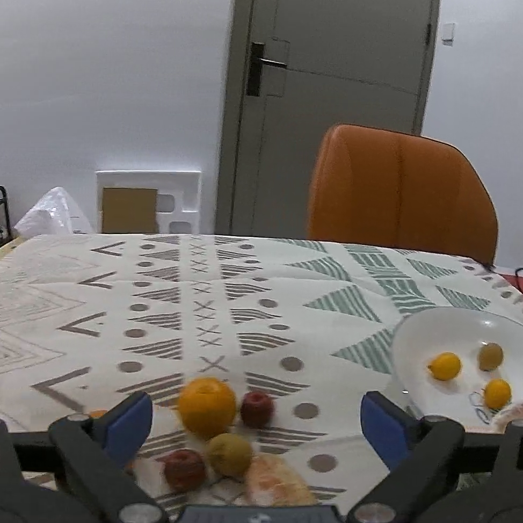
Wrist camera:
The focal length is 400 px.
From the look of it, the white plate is 13 inches from the camera.
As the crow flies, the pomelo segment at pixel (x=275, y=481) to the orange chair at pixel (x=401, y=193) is 30 inches.
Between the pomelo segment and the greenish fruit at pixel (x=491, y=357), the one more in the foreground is the pomelo segment.
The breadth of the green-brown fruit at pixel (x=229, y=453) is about 1 inch.
